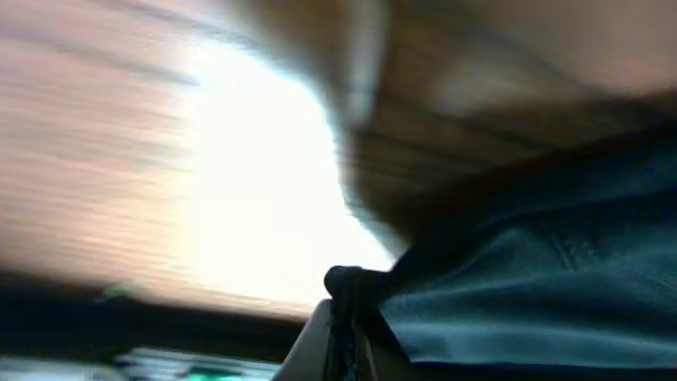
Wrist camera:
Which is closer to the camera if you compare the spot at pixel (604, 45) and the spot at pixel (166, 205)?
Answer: the spot at pixel (604, 45)
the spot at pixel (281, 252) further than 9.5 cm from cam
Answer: yes
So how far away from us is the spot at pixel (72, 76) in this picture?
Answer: 8.2 cm
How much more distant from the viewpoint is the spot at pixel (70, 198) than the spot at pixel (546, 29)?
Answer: 4.5 cm
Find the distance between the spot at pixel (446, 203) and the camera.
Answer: 10.5 cm
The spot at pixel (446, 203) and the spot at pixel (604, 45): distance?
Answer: 5.2 cm
